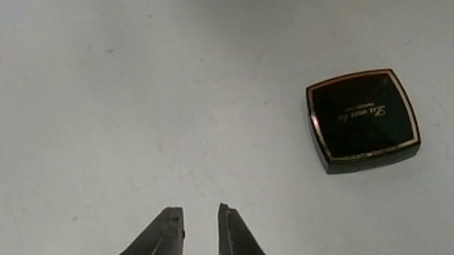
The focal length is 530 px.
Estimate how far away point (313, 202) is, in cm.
35.2
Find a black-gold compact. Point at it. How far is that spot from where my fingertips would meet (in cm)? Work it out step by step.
Where the fingertips would meet: pixel (199, 221), depth ≈ 14.9 cm
Black-gold compact: pixel (362, 117), depth ≈ 35.2 cm
Forward = object depth - fingertip depth = 35.2 - 14.9 = 20.3 cm
Right of the fingertips ≈ 9.9 cm
Down from the fingertips ≈ -4.7 cm
Total distance = √(forward² + right² + down²) = √(20.3² + 9.9² + (-4.7)²) = 23.1 cm
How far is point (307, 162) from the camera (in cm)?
36.5
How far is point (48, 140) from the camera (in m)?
0.41
